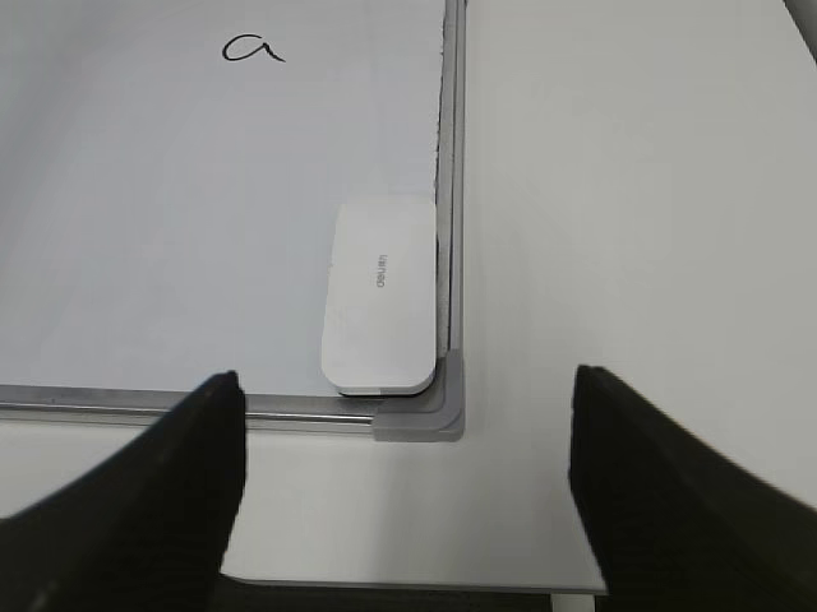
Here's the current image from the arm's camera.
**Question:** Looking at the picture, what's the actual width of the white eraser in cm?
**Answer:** 6.1 centimetres

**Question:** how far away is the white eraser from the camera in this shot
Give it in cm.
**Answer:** 33.0 centimetres

